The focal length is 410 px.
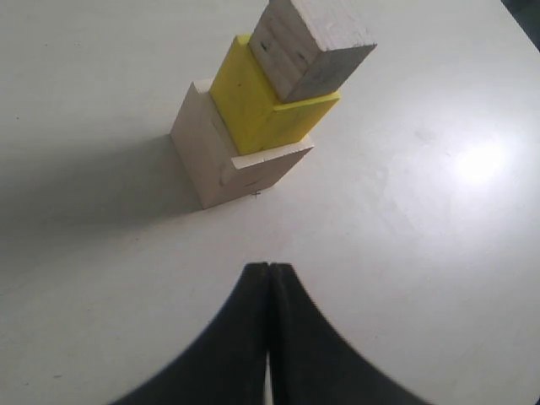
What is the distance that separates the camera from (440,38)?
66.3 cm

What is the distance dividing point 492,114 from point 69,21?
57.9 cm

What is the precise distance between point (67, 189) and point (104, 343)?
120 millimetres

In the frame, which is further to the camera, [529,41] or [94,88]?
[529,41]

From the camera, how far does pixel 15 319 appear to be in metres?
0.277

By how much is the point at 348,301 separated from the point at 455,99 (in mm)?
375

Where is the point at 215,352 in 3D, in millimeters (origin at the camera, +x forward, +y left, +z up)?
(73, 9, -29)

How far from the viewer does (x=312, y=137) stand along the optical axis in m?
0.460

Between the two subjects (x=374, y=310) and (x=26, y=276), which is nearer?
(x=26, y=276)

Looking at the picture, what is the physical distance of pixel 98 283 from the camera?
1.006 feet

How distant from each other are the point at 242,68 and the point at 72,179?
16.4cm

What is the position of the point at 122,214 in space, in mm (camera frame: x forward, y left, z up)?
(335, 117, -25)

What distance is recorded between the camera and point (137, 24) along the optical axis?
1.384 feet

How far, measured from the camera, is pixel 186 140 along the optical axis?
1.175 feet

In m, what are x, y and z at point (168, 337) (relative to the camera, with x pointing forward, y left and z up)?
(0.312, 0.075, -0.114)

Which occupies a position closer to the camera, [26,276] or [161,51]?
[26,276]

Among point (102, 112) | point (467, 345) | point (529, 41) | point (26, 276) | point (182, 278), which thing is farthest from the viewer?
point (529, 41)

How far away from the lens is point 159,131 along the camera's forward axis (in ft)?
1.250

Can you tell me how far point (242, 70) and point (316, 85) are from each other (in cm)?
5.2

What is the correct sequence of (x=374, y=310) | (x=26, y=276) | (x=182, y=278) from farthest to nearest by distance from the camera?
(x=374, y=310)
(x=182, y=278)
(x=26, y=276)

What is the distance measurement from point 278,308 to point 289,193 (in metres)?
0.323

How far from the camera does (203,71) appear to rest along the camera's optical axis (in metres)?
0.433

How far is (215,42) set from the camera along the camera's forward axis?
18.01 inches
